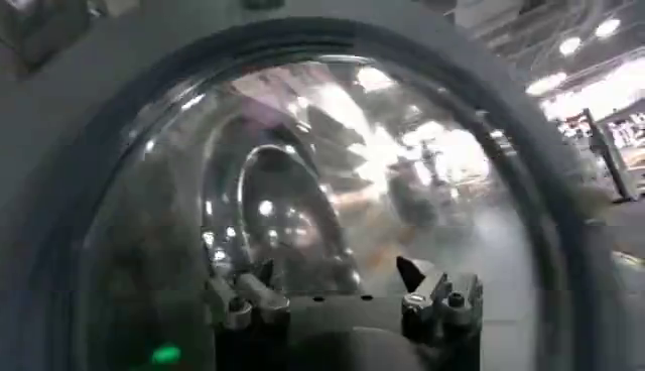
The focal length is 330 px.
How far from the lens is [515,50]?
8.003 m

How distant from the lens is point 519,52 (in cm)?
814.0

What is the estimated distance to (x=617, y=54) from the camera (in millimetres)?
7646

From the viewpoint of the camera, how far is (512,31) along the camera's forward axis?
6.925 m

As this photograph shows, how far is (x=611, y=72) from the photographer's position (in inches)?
299.48

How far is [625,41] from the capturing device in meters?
7.608

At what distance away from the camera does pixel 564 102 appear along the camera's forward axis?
7590 millimetres

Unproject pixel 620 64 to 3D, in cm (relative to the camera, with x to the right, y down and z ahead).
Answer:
(677.0, -286.8, 755.0)

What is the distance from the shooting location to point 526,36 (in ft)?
24.182

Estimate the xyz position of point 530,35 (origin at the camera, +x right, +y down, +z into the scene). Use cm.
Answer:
(467.9, -347.7, 745.0)

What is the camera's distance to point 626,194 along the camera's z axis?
3.097m
